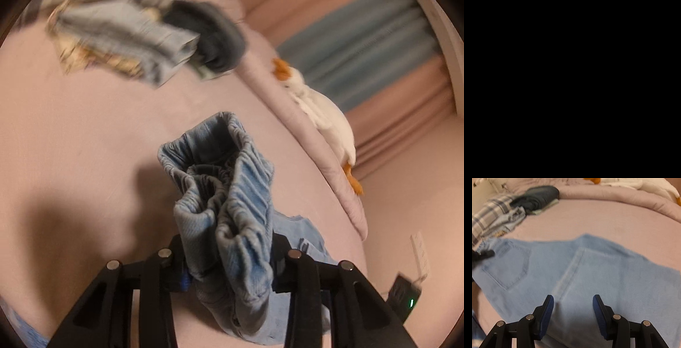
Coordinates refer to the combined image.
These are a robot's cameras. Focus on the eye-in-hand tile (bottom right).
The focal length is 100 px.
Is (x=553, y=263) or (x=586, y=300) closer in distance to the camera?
(x=586, y=300)

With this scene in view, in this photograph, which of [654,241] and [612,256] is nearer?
[612,256]

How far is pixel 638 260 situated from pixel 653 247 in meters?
0.088

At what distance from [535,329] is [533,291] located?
93 mm

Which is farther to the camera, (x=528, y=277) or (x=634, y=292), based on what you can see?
(x=528, y=277)

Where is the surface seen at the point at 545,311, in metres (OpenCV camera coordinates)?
(-0.027, 0.041, 0.079)

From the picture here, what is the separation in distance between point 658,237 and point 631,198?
0.270 meters

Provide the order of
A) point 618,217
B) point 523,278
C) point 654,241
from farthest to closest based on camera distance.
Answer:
point 618,217
point 654,241
point 523,278

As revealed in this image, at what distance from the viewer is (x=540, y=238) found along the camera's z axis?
264mm

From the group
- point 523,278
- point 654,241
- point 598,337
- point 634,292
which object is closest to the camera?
point 598,337

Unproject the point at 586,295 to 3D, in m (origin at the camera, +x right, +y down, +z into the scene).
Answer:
(0.013, 0.043, 0.133)

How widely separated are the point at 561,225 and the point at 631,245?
0.656ft

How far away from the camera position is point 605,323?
0.219 ft

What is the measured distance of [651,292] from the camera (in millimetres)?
118

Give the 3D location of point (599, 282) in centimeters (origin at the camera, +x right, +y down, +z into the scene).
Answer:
(3.2, 2.7, 14.2)

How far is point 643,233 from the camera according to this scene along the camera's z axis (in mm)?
226

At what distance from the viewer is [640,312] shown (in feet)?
0.344

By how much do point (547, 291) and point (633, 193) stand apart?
1.762 ft

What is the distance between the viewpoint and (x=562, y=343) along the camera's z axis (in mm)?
95

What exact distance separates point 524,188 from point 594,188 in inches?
21.32

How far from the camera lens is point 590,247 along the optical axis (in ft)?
0.604

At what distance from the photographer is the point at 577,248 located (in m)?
0.186

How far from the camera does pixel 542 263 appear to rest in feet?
0.564
